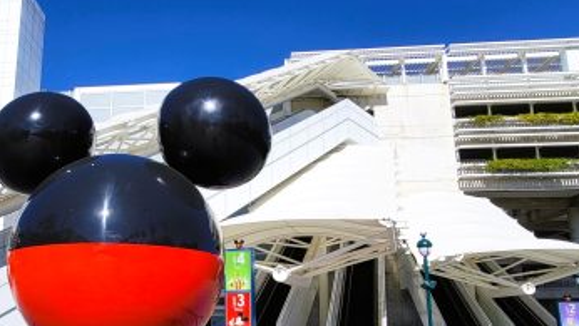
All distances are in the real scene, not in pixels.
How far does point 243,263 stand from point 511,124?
4027cm

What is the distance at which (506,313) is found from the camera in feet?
103

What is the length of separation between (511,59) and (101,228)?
59887 millimetres

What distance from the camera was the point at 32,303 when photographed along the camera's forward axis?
15.1 feet

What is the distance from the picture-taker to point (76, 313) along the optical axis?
4.51 metres

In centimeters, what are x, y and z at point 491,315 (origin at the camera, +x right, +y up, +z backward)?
(1065, -846, -3101)

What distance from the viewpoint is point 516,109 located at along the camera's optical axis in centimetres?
5448

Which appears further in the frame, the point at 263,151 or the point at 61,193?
the point at 263,151

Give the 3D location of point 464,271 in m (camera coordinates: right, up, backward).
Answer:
(8.37, -5.54, -28.22)

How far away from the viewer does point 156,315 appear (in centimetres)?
476

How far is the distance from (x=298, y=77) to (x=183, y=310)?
33.2 meters

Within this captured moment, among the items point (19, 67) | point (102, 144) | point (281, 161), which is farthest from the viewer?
point (19, 67)

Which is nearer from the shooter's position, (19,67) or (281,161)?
(281,161)

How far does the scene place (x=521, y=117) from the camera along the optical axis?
162ft

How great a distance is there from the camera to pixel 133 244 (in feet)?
15.1

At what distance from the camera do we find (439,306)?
3262 centimetres

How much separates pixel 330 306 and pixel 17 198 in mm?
14997

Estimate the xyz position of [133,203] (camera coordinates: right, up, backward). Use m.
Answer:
(-1.50, -0.37, -4.84)

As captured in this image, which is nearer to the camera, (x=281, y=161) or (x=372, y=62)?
(x=281, y=161)

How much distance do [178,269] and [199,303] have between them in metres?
0.56

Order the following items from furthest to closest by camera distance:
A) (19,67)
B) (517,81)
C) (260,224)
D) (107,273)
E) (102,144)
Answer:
(517,81), (19,67), (102,144), (260,224), (107,273)

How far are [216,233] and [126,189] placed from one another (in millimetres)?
1228

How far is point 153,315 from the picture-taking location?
4.73 metres
